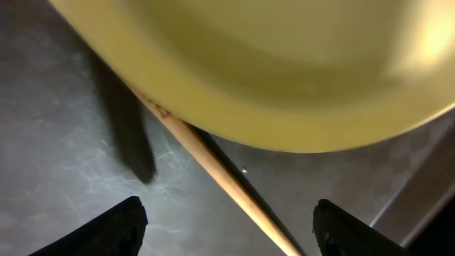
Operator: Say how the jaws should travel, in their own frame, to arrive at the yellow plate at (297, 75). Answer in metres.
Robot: Right 0.029 metres / up 0.050 metres / forward 0.023 metres.
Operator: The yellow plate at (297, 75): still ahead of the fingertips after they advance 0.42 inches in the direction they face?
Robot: Yes.
